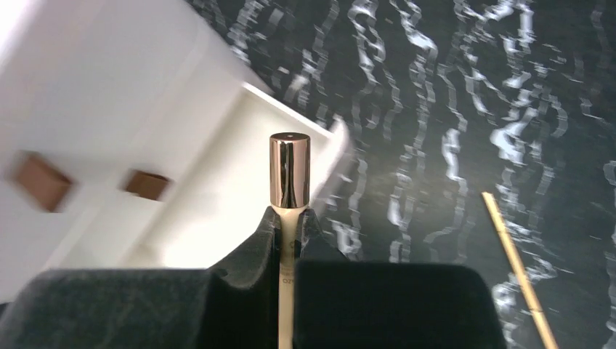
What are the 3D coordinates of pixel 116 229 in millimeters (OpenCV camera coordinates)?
(-168, 45, 274)

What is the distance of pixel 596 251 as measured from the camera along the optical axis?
0.925 feet

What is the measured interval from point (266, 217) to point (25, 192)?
15.0cm

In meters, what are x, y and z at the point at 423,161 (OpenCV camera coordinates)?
(0.120, -0.017, 0.327)

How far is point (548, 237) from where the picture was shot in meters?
0.292

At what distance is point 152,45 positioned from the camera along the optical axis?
0.200 metres

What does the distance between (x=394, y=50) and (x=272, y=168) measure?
0.922 feet

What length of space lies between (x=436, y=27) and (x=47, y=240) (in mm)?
401

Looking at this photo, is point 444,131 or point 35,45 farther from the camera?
point 444,131

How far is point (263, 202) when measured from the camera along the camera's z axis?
14.22 inches

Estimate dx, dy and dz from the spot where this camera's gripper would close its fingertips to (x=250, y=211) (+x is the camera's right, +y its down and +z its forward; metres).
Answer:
(-0.059, 0.021, 0.215)

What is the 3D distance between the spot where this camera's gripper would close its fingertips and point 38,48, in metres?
0.147

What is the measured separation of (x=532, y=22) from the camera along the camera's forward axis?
0.314m

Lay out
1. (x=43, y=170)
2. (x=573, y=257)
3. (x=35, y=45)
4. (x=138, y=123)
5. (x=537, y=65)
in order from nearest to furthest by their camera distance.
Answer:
(x=35, y=45)
(x=43, y=170)
(x=138, y=123)
(x=573, y=257)
(x=537, y=65)

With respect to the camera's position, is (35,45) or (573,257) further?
(573,257)

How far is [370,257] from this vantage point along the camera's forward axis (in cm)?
33.0

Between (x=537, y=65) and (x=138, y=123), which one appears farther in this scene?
(x=537, y=65)

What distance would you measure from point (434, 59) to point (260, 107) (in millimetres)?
201

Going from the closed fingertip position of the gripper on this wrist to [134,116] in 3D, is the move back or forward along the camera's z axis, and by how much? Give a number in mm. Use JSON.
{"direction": "forward", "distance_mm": 69}

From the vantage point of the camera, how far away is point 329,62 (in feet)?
1.191

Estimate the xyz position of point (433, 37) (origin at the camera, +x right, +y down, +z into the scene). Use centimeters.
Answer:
(13.4, -15.1, 33.7)

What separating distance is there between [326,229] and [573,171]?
24.3cm

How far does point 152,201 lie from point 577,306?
39.8cm

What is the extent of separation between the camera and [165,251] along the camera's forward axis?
388mm

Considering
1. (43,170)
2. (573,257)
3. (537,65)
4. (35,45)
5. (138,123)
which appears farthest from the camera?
(537,65)

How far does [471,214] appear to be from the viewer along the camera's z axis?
311 millimetres

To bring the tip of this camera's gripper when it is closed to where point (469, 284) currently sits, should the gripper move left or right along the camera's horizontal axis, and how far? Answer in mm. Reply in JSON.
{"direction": "right", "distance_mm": 25}
